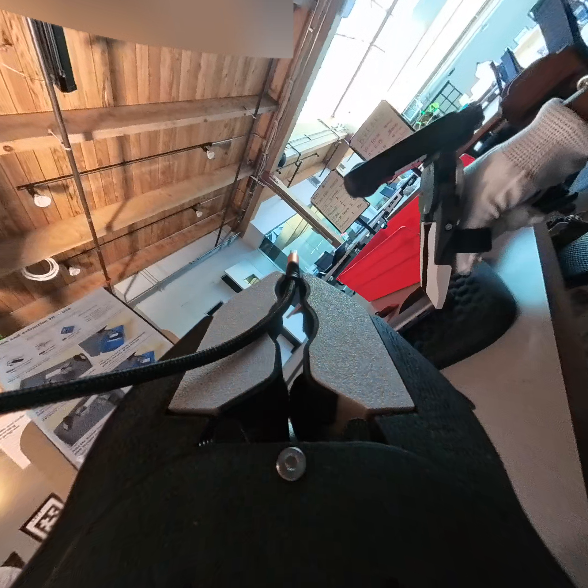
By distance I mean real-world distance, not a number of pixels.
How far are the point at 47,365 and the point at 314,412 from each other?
2.249 feet

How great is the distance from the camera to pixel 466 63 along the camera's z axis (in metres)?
4.365

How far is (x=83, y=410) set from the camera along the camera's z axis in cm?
53.3

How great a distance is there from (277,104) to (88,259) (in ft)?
12.541

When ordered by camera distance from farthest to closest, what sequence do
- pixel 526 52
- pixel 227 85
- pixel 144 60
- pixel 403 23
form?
pixel 403 23
pixel 526 52
pixel 227 85
pixel 144 60

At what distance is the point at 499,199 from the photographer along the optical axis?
207mm

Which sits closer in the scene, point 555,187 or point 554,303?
point 554,303

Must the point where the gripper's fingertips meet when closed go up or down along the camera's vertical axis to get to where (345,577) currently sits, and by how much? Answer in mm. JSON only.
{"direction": "down", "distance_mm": 52}

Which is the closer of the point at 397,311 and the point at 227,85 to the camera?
the point at 397,311

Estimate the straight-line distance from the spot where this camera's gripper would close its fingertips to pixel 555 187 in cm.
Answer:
25.3

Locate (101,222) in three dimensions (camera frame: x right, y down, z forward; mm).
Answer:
(-2421, -899, 3103)

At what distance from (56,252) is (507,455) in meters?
3.835

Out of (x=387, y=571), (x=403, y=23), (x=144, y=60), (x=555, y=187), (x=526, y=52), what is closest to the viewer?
(x=387, y=571)

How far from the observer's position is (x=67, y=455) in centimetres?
48.5

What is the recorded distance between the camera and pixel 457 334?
0.225 m

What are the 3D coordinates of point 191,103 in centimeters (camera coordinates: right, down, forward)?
(-126.9, -235.5, 304.7)

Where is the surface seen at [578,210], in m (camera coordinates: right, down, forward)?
(1.381, -0.405, 1.196)

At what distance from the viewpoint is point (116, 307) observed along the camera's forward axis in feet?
2.262

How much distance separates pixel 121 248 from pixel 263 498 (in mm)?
4958

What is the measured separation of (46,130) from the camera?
200.1cm

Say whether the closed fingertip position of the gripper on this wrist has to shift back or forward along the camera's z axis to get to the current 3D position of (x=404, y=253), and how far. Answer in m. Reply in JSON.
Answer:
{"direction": "forward", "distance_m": 0.267}

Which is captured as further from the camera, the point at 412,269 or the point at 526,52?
the point at 526,52

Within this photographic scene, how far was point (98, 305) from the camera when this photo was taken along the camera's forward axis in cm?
68.7

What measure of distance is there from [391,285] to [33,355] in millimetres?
827

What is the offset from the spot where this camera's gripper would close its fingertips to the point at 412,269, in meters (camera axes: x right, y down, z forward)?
(0.209, -0.033, 0.291)

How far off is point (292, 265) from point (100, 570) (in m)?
0.112

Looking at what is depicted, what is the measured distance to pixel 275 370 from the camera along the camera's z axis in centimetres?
7.3
